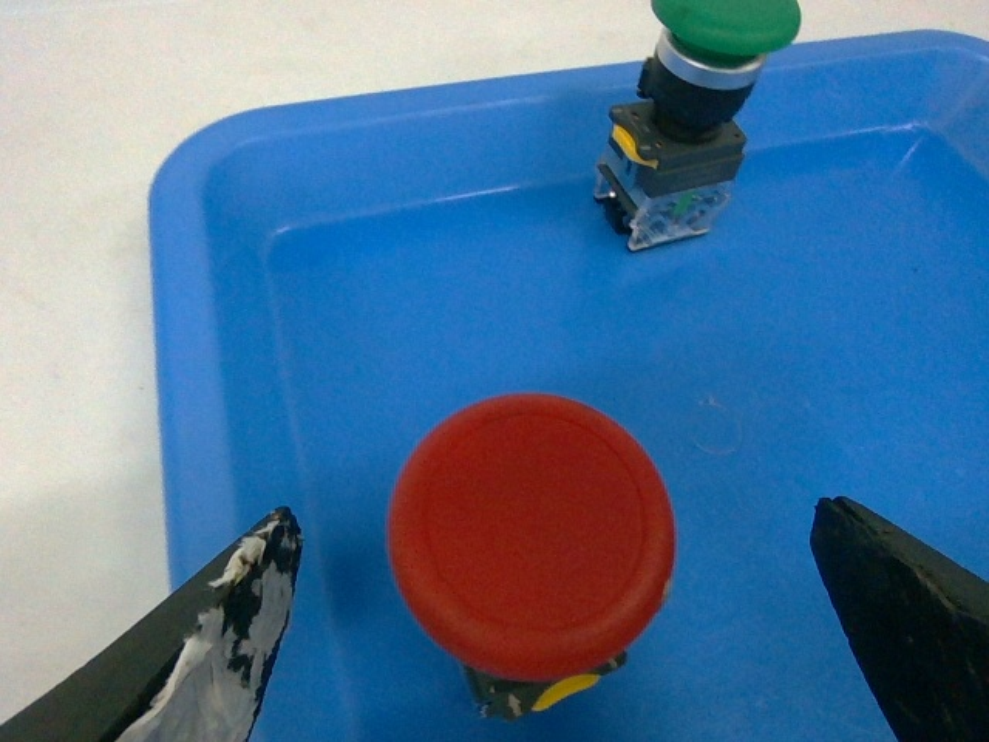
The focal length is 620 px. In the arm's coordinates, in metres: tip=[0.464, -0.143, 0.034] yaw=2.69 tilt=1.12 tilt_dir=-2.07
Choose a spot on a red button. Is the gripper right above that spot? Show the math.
Red button: at (533, 535)
Going straight down, the gripper lands at: (561, 527)
Gap right in the image ≈ -0.007 m
Gap up in the image ≈ -0.008 m
Image right, in the arm's axes = (cos(yaw), sin(yaw)) = (cos(2.69), sin(2.69)) = (-0.900, 0.436)
Image up, in the arm's axes = (-sin(yaw), cos(yaw)) = (-0.436, -0.900)
Move = gap right · image right + gap up · image up = -0.007 · (-0.900, 0.436) + (-0.008) · (-0.436, -0.900) = (0.010, 0.004) m
Goal = tip + move = (0.464, -0.143) + (0.010, 0.004) = (0.474, -0.139) m
Length of the move = √(0.010² + 0.004²) = 0.011 m
Lined up (within 0.02 m)? 0.011 < 0.02, so yes
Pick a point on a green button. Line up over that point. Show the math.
Green button: at (694, 130)
Going straight down, the gripper lands at: (561, 527)
Gap right in the image ≈ 0.048 m
Gap up in the image ≈ 0.122 m
Image right, in the arm's axes = (cos(yaw), sin(yaw)) = (cos(2.69), sin(2.69)) = (-0.900, 0.436)
Image up, in the arm's axes = (-sin(yaw), cos(yaw)) = (-0.436, -0.900)
Move = gap right · image right + gap up · image up = 0.048 · (-0.900, 0.436) + 0.122 · (-0.436, -0.900) = (-0.096, -0.089) m
Goal = tip + move = (0.464, -0.143) + (-0.096, -0.089) = (0.368, -0.232) m
Length of the move = √((-0.096)² + (-0.089)²) = 0.131 m
Already lined up (within 0.02 m)? 0.131 ≥ 0.02, so no
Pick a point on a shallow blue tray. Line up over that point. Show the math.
Shallow blue tray: at (178, 309)
Going straight down, the gripper lands at: (561, 527)
Gap right in the image ≈ -0.084 m
Gap up in the image ≈ 0.061 m
Image right, in the arm's axes = (cos(yaw), sin(yaw)) = (cos(2.69), sin(2.69)) = (-0.900, 0.436)
Image up, in the arm's axes = (-sin(yaw), cos(yaw)) = (-0.436, -0.900)
Move = gap right · image right + gap up · image up = -0.084 · (-0.900, 0.436) + 0.061 · (-0.436, -0.900) = (0.049, -0.092) m
Goal = tip + move = (0.464, -0.143) + (0.049, -0.092) = (0.513, -0.235) m
Length of the move = √(0.049² + (-0.092)²) = 0.104 m
Already lined up (within 0.02 m)? 0.104 ≥ 0.02, so no
